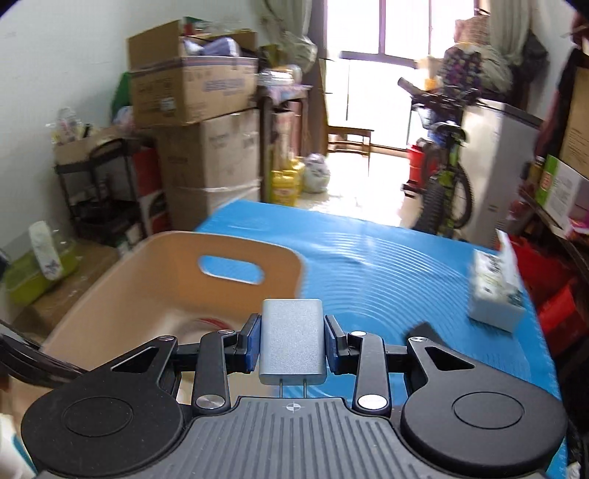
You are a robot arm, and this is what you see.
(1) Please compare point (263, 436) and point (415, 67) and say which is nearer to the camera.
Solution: point (263, 436)
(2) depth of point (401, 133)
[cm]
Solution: 276
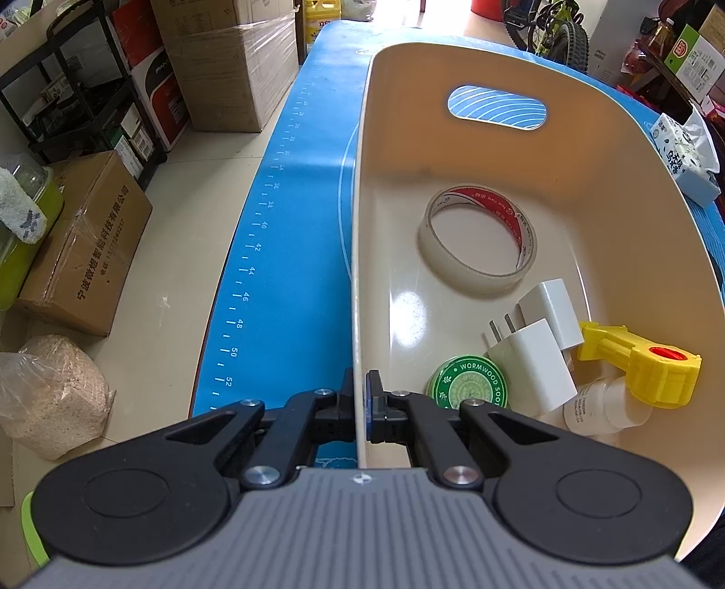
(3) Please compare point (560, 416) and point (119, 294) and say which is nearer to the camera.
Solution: point (560, 416)
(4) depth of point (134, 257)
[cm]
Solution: 73
